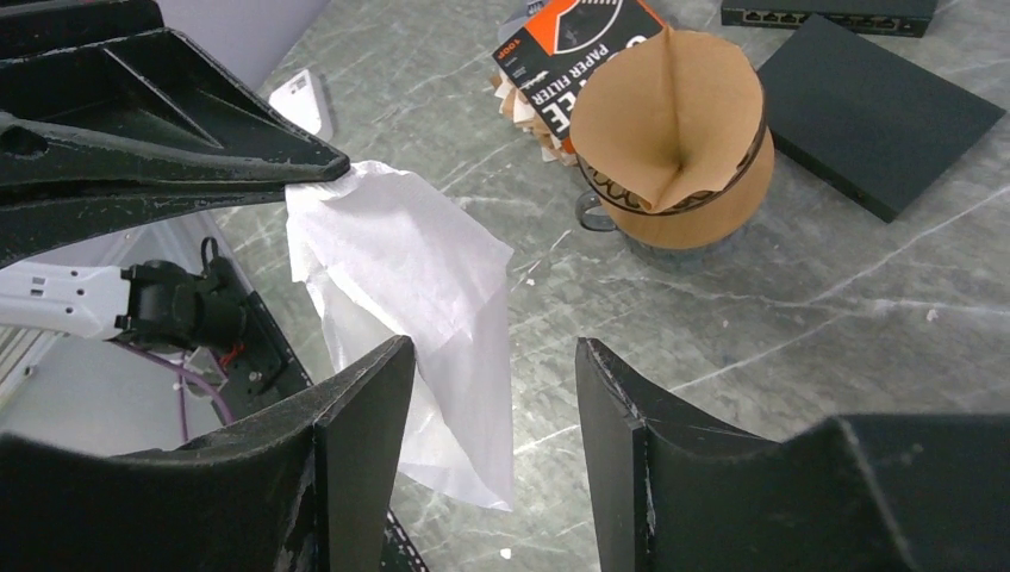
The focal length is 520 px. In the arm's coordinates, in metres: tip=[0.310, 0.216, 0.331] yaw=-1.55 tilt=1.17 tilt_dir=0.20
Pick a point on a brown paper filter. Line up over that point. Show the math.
Brown paper filter: at (671, 140)
Where the gripper would land: (657, 399)
Gap right in the picture ≈ 0.038 m
Gap up in the picture ≈ 0.167 m
Picture right, in the arm's axes = (cos(yaw), sin(yaw)) = (cos(-1.55), sin(-1.55)) = (0.021, -1.000)
Picture up, in the arm's axes = (-sin(yaw), cos(yaw)) = (1.000, 0.021)
Move = gap right * picture right + gap up * picture up = 0.038 * (0.021, -1.000) + 0.167 * (1.000, 0.021) = (0.168, -0.034) m
New position = tip + move = (0.310, 0.216) + (0.168, -0.034) = (0.478, 0.182) m
Distance to move = sqrt(0.168^2 + (-0.034)^2) = 0.171 m
Lined up before moving (within 0.02 m)? 0.171 >= 0.02, so no
